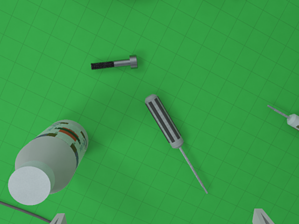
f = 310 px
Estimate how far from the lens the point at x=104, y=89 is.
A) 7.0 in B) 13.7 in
B

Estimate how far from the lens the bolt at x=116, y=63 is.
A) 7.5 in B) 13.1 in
B

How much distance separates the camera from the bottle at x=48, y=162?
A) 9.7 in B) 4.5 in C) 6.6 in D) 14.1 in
A

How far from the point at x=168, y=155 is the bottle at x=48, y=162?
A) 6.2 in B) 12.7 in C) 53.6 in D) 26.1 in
A

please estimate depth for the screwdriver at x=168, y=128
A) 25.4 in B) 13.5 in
B

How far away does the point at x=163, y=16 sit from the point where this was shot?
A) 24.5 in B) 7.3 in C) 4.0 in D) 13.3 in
D

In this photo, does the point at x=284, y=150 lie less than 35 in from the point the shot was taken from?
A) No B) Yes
B

